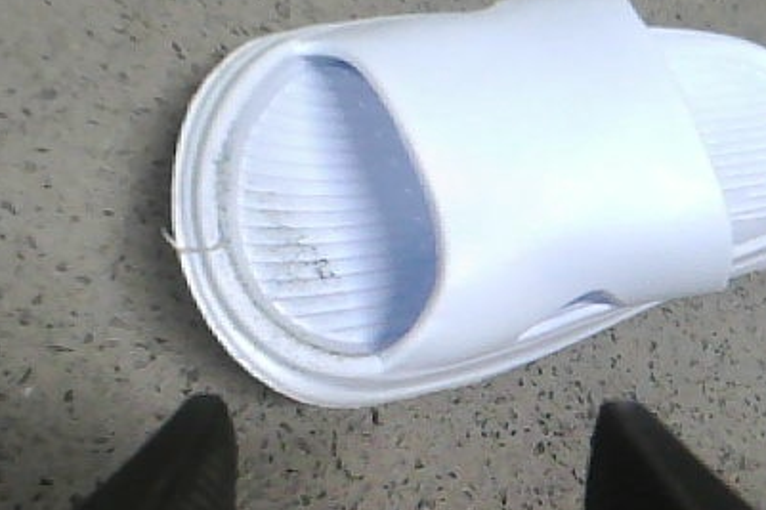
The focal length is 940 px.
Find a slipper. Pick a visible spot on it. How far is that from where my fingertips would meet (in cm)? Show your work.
Where the fingertips would meet: at (418, 464), depth ≈ 11.6 cm
Slipper: at (423, 201), depth ≈ 21.0 cm
Forward = object depth − fingertip depth = 21.0 − 11.6 = 9.4 cm
Right of the fingertips ≈ 0.1 cm
Down from the fingertips ≈ -3.2 cm
Straight-line distance = √(forward² + right² + down²) = √(9.4² + 0.1² + (-3.2)²) = 9.9 cm
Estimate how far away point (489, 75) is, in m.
0.22
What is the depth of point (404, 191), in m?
0.22
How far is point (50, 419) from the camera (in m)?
0.19
